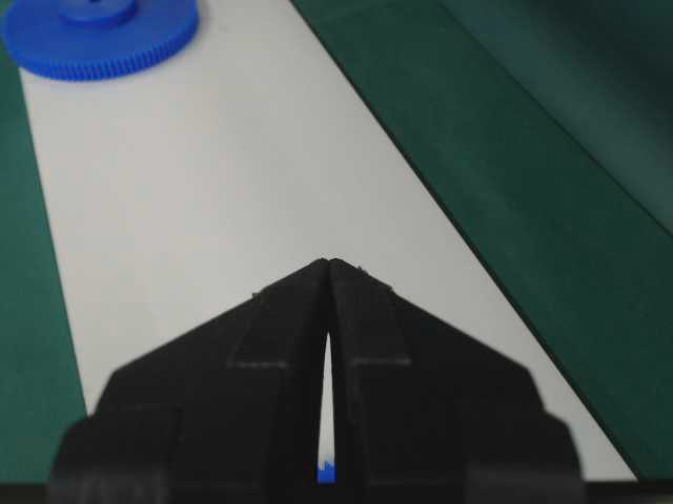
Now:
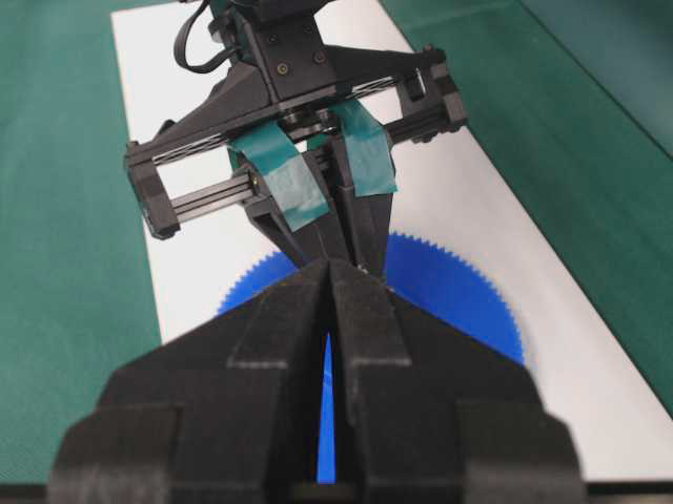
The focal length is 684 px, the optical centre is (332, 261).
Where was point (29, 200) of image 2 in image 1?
out of view
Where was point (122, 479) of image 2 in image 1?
on the gripper
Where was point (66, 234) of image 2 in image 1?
out of view
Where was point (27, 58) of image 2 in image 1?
out of view
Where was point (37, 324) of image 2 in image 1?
out of view
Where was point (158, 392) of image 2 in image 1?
on the gripper
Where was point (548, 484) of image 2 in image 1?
on the gripper
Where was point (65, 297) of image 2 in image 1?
out of view
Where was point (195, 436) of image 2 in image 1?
on the gripper
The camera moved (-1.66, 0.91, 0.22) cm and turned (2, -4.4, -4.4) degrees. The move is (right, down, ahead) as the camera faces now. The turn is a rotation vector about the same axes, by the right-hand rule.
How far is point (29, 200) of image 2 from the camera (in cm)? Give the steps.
In image 1: out of view, so can't triangulate
Depth by eye ≈ 39.8 cm
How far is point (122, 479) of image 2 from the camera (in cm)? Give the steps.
In image 1: it moves with the camera, so can't triangulate
Depth by eye ≈ 6.4 cm
